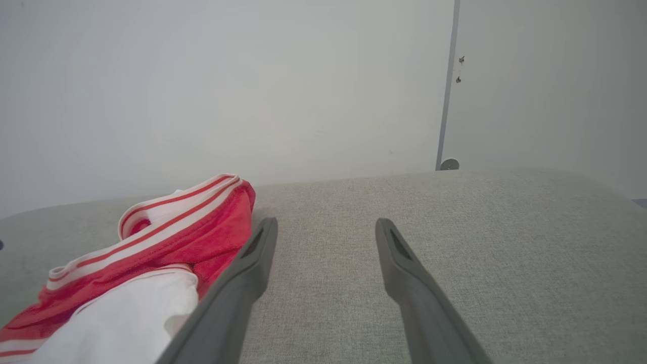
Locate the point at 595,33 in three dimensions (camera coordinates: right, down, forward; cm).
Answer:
(48.9, -26.7, 41.6)

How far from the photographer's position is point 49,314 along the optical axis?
0.560ft

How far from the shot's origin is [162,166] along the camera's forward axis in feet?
1.971

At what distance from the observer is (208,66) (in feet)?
1.588

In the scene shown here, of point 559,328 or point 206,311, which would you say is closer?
point 206,311

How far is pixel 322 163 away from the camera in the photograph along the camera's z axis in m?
0.574

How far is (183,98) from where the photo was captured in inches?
20.37

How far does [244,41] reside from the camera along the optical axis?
0.459m

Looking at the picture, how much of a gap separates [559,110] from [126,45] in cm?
87.1

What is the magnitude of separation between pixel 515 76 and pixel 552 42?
77 millimetres

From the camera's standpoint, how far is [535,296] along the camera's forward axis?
7.25 inches

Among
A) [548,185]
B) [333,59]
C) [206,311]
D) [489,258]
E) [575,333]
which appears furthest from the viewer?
[333,59]

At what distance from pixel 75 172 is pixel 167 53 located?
427mm

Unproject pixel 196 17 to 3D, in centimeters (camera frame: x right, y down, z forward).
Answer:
(-22.6, -29.7, 44.2)

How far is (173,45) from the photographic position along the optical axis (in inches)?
18.41

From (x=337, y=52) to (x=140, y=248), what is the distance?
430mm

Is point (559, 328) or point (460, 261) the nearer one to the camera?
point (559, 328)

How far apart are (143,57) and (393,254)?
0.607 m

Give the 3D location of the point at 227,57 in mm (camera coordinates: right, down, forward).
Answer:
(-182, -238, 475)

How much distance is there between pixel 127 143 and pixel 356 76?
0.542m

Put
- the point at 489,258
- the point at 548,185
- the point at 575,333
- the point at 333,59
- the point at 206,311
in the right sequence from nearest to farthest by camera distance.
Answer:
the point at 206,311
the point at 575,333
the point at 489,258
the point at 548,185
the point at 333,59

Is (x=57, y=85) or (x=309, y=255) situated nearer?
(x=309, y=255)

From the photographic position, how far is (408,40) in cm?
44.3
